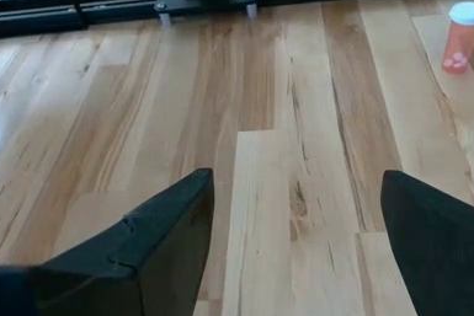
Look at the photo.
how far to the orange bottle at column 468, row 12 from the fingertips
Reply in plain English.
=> The Euclidean distance from the gripper fingertips to the orange bottle at column 468, row 12 is 0.308m.
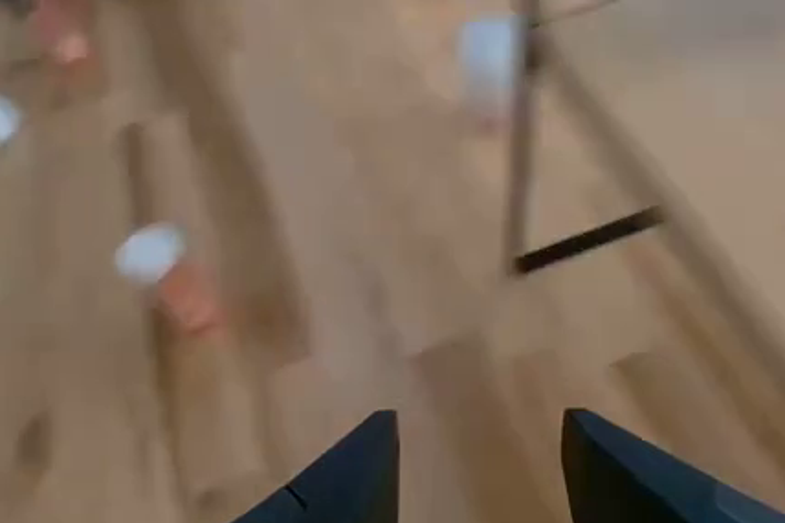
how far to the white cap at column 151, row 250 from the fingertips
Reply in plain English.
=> The Euclidean distance from the gripper fingertips to the white cap at column 151, row 250 is 0.228m.
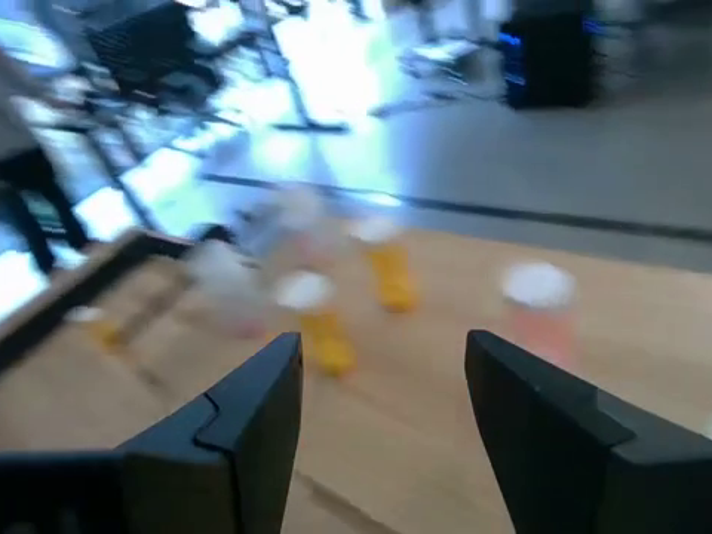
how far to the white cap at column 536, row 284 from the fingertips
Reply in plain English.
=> The Euclidean distance from the gripper fingertips to the white cap at column 536, row 284 is 0.117m.
